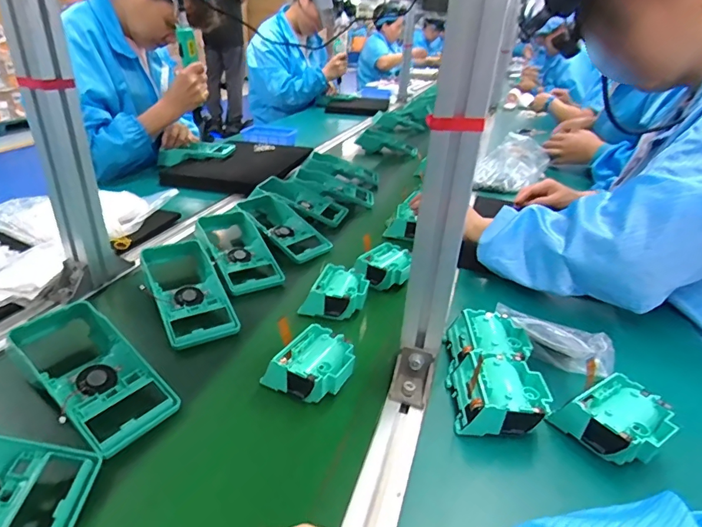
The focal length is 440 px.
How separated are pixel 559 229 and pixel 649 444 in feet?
0.905

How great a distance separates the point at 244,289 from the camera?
60.1 centimetres

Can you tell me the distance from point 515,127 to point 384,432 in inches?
79.44

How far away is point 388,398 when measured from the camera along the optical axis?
439mm

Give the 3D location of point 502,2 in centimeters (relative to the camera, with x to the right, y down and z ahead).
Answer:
(10.3, -17.9, 31.0)

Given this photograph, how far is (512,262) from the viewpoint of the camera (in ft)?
1.971

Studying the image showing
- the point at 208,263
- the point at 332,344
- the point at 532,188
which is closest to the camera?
the point at 332,344

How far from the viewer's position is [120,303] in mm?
611

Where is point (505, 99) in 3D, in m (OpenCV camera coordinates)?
(0.780, -0.832, 2.308)

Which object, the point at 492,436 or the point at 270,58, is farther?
the point at 270,58

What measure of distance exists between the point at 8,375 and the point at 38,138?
0.875 feet

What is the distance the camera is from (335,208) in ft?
2.886

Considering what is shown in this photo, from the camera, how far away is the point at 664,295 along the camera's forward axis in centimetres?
53.3

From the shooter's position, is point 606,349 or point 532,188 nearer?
point 606,349

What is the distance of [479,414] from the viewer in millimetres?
394

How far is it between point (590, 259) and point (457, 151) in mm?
276

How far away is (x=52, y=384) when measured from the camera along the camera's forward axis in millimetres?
396

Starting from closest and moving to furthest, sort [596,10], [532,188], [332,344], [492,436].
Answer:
1. [492,436]
2. [332,344]
3. [596,10]
4. [532,188]

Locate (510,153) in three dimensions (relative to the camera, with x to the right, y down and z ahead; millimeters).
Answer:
(382, -265, 1094)

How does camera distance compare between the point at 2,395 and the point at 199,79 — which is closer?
the point at 2,395

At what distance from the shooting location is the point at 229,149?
108.2cm

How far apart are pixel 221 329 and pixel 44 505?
0.759 feet

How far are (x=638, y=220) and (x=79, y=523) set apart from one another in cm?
60.1
